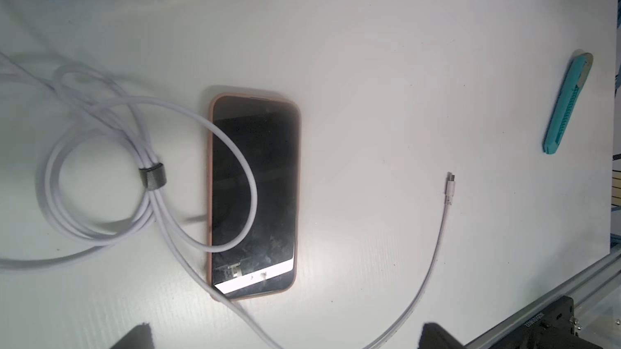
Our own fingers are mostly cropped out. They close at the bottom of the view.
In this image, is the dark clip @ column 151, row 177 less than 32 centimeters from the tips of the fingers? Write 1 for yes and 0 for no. 1
